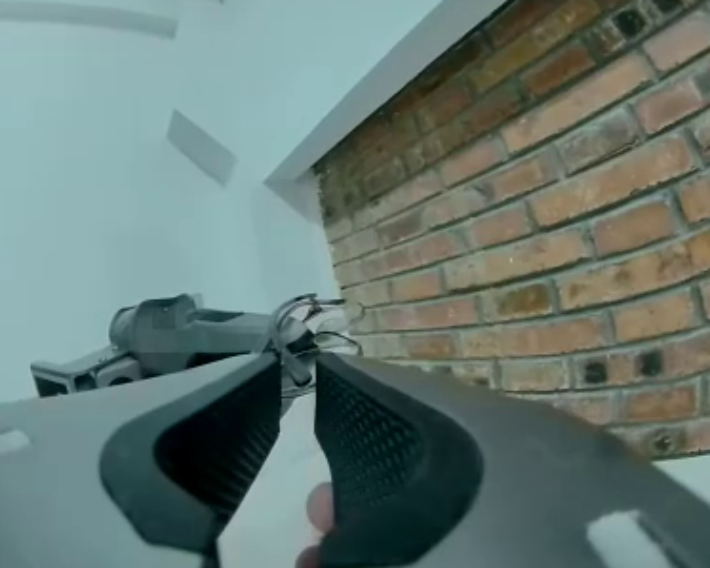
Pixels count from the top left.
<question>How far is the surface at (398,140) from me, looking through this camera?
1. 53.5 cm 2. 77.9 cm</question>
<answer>1</answer>
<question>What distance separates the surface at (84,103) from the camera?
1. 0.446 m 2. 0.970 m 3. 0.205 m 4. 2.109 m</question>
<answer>1</answer>
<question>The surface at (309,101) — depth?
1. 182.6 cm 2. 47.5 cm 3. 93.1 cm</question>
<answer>2</answer>
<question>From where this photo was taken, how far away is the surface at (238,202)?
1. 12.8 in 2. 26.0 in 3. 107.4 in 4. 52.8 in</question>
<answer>2</answer>
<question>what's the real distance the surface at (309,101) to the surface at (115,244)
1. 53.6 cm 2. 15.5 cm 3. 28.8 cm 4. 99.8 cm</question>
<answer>1</answer>
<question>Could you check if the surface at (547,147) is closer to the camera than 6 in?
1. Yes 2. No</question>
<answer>2</answer>
